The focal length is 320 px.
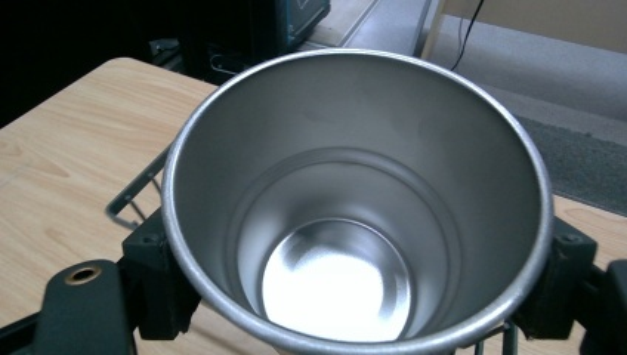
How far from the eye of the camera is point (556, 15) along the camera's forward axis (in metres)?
1.168

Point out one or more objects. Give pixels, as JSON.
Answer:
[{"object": "shiny steel cup", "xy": [355, 222]}]

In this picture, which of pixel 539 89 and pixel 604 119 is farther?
pixel 539 89

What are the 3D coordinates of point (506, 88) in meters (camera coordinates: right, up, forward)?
(0.934, 0.430, 1.541)

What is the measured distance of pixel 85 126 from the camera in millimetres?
383

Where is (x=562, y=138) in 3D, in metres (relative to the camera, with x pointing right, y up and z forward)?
(1.046, 0.163, 1.335)

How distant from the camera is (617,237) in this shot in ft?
0.992

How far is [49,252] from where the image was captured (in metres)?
0.282

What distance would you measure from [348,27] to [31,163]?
181.2cm

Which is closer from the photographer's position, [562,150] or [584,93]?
[562,150]

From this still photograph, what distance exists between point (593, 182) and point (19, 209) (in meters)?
1.603

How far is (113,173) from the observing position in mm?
339

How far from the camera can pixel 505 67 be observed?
5.417ft

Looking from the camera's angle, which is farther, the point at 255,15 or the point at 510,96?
the point at 510,96

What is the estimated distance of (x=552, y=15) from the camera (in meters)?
1.173

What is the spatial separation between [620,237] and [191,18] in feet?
5.092

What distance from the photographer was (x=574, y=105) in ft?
4.809

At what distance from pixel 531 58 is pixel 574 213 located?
179.1 cm
